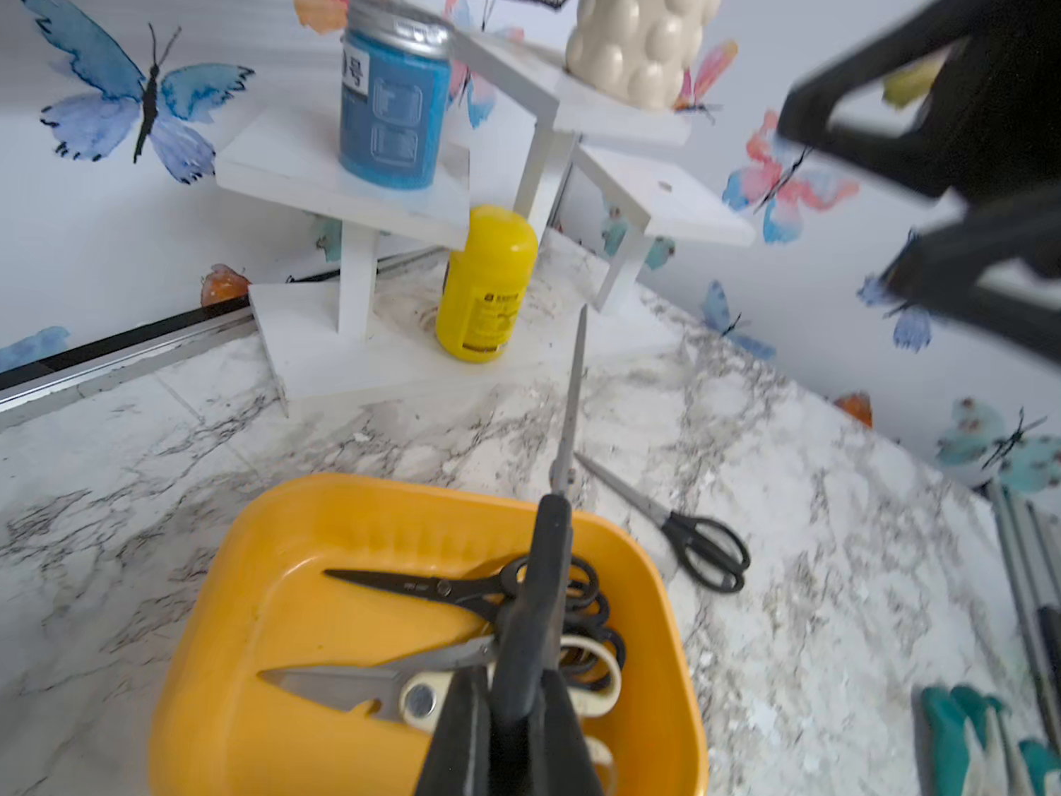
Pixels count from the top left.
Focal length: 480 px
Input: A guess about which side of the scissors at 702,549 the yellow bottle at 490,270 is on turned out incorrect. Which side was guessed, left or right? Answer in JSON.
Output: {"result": "right"}
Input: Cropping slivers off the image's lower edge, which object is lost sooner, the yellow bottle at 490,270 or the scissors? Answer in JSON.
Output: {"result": "the scissors"}
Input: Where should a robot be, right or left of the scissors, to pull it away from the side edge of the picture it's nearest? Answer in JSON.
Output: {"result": "left"}
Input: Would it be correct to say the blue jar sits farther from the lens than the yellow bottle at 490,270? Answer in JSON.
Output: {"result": "no"}
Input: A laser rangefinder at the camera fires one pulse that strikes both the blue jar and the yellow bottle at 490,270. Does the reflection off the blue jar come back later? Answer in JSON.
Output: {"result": "no"}
